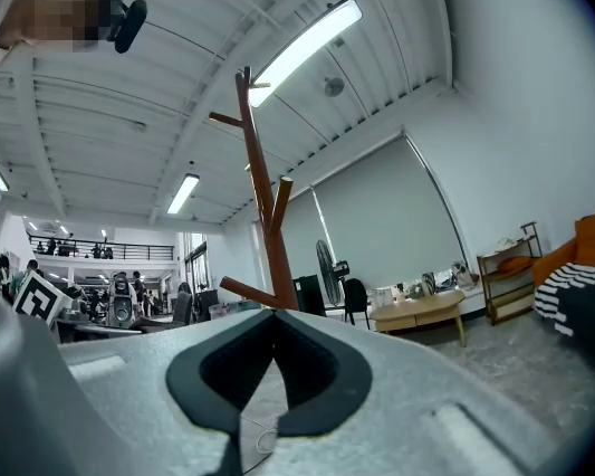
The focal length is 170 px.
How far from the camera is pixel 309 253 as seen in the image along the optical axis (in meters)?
3.046

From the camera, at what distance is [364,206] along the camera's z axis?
2.487 m

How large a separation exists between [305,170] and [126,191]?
10.571 ft

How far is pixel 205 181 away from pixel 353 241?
2648 millimetres

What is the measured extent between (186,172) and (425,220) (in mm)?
3529

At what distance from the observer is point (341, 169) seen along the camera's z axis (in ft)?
8.822

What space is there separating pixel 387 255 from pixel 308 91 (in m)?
2.325

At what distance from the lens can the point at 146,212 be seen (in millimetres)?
2791

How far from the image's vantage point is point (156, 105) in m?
1.105

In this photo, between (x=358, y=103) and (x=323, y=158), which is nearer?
(x=358, y=103)

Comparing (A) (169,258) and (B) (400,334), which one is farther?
(A) (169,258)

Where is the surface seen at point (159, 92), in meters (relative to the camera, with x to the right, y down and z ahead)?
(-1.321, -1.434, 0.988)

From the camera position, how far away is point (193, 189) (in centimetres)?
265.4

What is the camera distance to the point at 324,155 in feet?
8.538

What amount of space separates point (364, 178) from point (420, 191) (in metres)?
0.842

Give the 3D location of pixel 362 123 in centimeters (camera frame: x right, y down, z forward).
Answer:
(101.9, -171.5, 220.0)

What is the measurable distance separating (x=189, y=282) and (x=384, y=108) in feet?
21.544

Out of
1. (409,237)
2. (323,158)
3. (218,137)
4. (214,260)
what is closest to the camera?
(218,137)

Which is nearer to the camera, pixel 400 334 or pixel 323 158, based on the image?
pixel 400 334

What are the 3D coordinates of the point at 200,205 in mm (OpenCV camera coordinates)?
(-2060, -697, 3198)

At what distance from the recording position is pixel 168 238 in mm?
4974

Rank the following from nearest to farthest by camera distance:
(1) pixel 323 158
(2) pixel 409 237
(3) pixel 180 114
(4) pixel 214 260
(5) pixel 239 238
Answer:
(3) pixel 180 114 < (2) pixel 409 237 < (1) pixel 323 158 < (5) pixel 239 238 < (4) pixel 214 260

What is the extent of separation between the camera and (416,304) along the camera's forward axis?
1602mm
